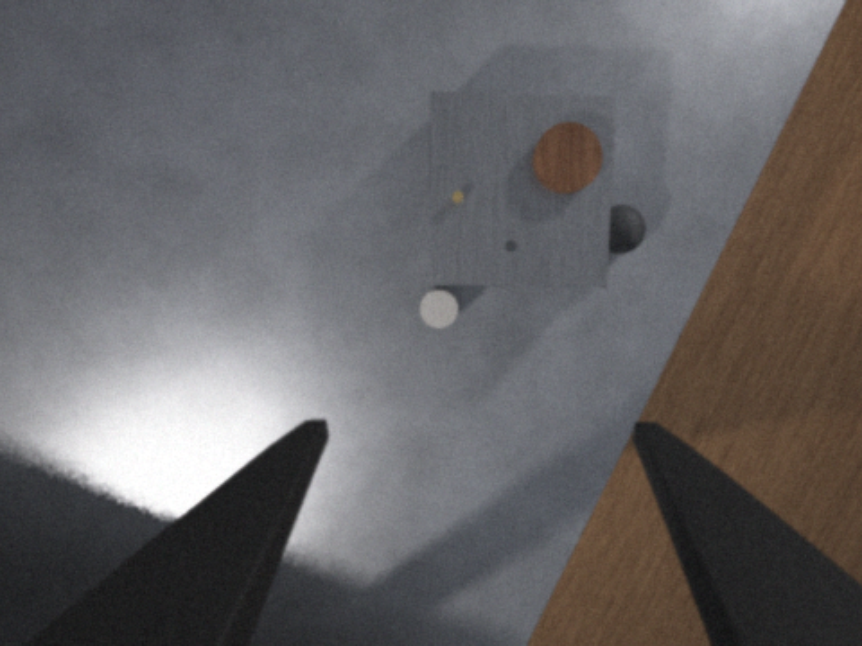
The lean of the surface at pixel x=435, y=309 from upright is 90 degrees.
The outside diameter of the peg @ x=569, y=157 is 5.1 centimetres.
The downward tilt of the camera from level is 82 degrees.
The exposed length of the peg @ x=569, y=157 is 1.4 centimetres.
